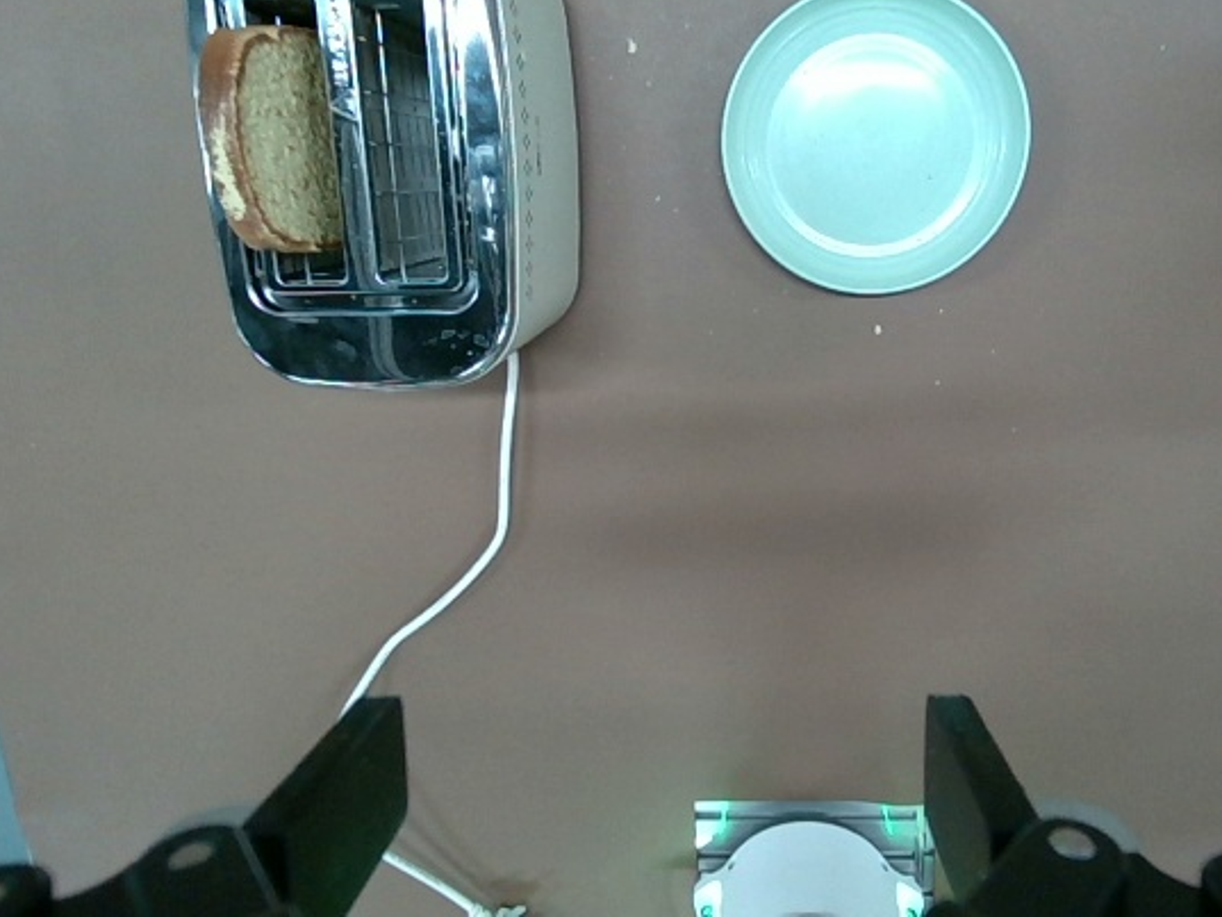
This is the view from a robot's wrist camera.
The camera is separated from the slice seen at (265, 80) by 16 inches.
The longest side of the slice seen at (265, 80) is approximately 4 inches.
